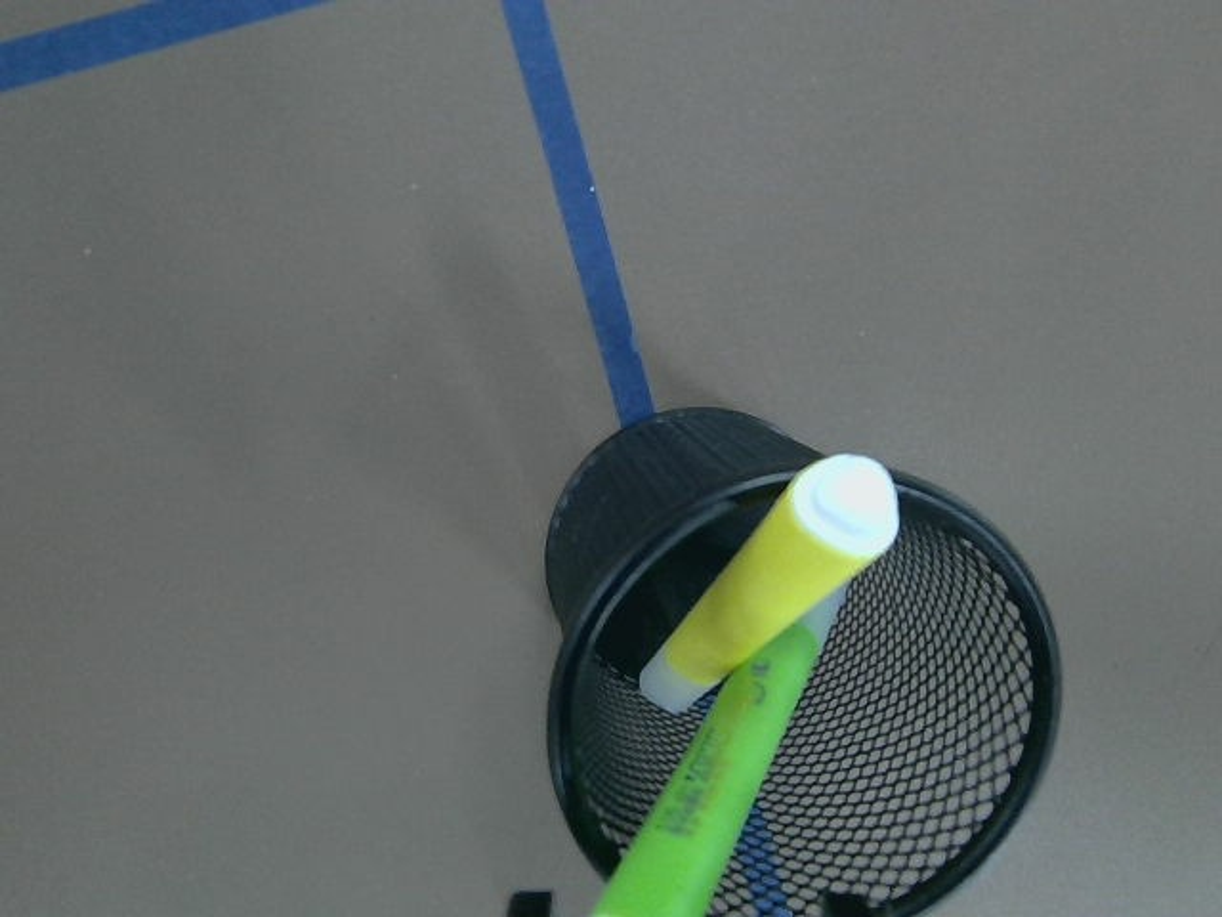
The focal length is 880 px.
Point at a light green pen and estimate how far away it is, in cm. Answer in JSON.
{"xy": [673, 868], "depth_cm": 11.8}
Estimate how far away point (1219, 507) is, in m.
0.259
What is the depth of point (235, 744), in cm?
23.9
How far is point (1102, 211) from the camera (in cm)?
23.8
